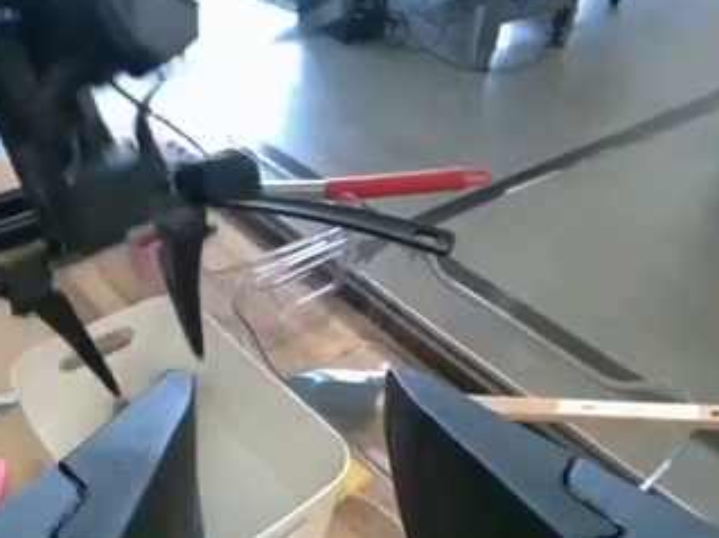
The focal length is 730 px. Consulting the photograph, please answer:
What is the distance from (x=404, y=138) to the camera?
2.79m

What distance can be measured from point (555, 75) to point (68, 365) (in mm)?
3234

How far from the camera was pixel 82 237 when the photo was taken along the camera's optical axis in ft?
1.20

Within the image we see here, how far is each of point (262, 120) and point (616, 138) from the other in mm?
1334

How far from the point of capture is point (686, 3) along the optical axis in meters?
4.36

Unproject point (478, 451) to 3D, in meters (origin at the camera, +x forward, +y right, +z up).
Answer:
(0.082, 0.012, -0.020)

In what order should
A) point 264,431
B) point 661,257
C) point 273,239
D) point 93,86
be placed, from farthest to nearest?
point 661,257
point 273,239
point 264,431
point 93,86

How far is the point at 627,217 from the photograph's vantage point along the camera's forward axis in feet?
8.24

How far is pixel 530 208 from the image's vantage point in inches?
98.19

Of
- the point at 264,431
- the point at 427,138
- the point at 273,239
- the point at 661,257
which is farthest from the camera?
the point at 427,138

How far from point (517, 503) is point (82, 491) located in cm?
4.1

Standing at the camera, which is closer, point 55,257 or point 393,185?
point 55,257

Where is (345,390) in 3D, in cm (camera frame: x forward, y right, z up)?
(51.9, -1.1, -8.5)

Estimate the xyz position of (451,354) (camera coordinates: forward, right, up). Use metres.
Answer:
(0.594, 0.069, -0.067)

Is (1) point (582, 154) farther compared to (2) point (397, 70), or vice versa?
(2) point (397, 70)

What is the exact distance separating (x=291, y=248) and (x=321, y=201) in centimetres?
11.1

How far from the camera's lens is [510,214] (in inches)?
96.24

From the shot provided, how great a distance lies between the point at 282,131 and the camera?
9.020ft

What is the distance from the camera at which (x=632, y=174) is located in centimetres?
273.5

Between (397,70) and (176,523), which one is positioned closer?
(176,523)

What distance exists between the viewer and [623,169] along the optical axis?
9.056 feet

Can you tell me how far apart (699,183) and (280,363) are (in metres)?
2.49

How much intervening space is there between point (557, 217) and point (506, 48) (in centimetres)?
148.4
